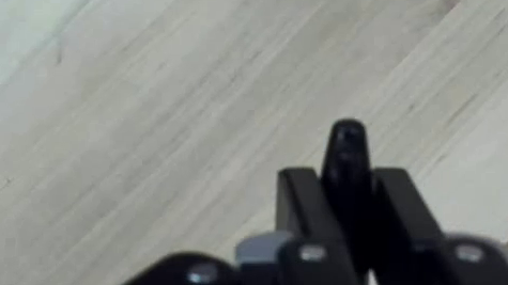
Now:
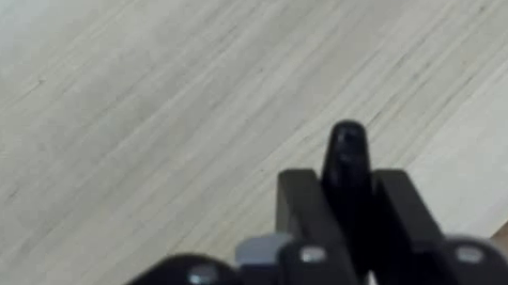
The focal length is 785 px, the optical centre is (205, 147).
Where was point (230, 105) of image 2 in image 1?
[183, 200]
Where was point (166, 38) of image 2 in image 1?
[123, 139]
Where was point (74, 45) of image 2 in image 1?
[39, 147]
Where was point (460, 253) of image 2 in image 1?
on the gripper
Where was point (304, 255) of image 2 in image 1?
on the gripper
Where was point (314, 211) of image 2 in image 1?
on the gripper
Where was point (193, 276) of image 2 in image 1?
on the gripper
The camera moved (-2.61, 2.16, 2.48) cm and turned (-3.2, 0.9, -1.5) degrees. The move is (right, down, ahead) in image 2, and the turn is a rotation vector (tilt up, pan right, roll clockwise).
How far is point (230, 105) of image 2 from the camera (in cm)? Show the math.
Match in image 1: (183, 200)
Lens distortion: small
Without the rotation = (183, 200) rotated by (3.2, -0.9, 1.5) degrees = (170, 155)
Shift in x = 170 - 230 = -60 px
Pixels from centre = 170 - 205 = -35 px
Depth = (focal length × move right - pixels from centre × move ahead) / shift = (785 × (-2.61) - (-35) × 2.48) / (-60) = (-2048.85 - (-86.8)) / (-60) = -1962.05 / (-60) = 32.7 cm
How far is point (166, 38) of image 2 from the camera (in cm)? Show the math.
Match in image 1: (123, 139)
Lens distortion: small
Without the rotation = (123, 139) rotated by (3.2, -0.9, 1.5) degrees = (111, 93)
Shift in x = 111 - 166 = -55 px
Pixels from centre = 111 - 205 = -94 px
Depth = (focal length × move right - pixels from centre × move ahead) / shift = (785 × (-2.61) - (-94) × 2.48) / (-55) = (-2048.85 - (-233.12)) / (-55) = -1815.73 / (-55) = 33.0 cm
